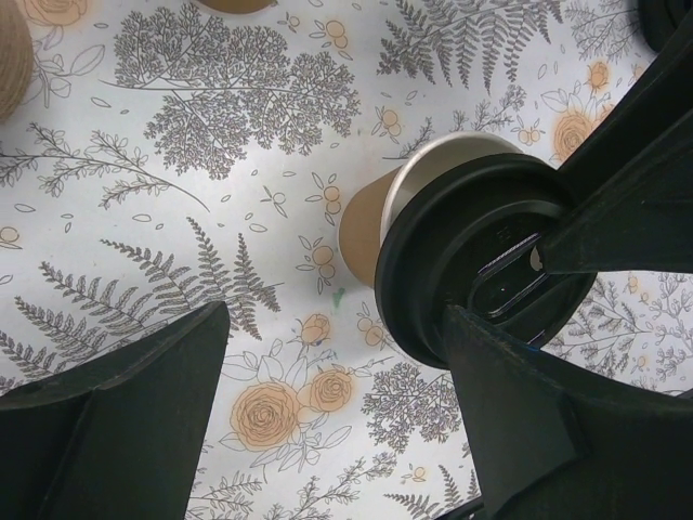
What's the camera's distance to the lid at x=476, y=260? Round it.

about 6in

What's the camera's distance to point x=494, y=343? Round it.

about 4in

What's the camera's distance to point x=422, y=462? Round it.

about 11in

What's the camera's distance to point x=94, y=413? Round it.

about 3in

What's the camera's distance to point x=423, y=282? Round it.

about 6in

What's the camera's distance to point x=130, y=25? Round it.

about 8in

